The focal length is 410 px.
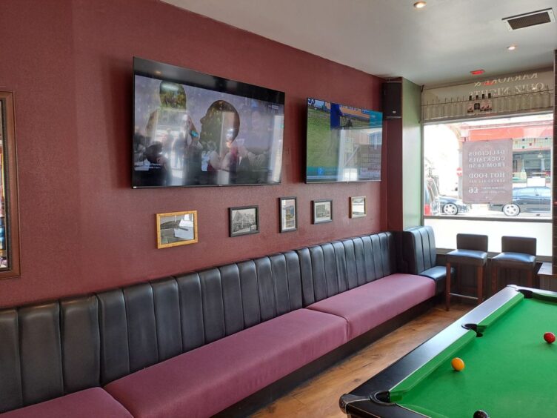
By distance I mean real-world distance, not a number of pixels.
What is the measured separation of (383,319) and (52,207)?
2967 millimetres

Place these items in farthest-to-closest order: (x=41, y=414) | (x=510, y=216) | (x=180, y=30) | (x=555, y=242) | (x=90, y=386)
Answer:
(x=510, y=216), (x=555, y=242), (x=180, y=30), (x=90, y=386), (x=41, y=414)

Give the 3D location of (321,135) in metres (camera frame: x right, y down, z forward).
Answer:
(0.44, -0.76, 4.27)

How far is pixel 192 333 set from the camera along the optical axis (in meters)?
2.92

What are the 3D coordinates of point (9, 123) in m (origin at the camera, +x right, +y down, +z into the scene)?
(-1.49, -0.47, 2.27)

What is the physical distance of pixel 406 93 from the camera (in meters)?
5.43

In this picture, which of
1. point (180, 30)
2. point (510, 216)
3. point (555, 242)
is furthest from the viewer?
point (510, 216)

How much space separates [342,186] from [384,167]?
1.05m

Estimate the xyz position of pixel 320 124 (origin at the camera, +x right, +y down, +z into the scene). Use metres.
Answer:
(0.43, -0.87, 4.23)

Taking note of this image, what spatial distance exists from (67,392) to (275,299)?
1.71 metres

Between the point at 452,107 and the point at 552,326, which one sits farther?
the point at 452,107

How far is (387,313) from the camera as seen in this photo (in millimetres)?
3973

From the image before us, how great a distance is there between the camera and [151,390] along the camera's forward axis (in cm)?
227

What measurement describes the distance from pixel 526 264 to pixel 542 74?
230 cm

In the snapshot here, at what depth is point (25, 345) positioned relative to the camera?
2.20m

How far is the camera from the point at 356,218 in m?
5.06

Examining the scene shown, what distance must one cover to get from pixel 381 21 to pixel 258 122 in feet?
4.31

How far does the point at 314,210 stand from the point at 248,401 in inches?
83.5

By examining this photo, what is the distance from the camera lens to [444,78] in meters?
5.43

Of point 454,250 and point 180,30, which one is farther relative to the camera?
point 454,250

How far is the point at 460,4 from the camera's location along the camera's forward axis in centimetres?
312

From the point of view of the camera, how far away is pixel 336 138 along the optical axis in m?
4.48

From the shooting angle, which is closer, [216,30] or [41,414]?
[41,414]
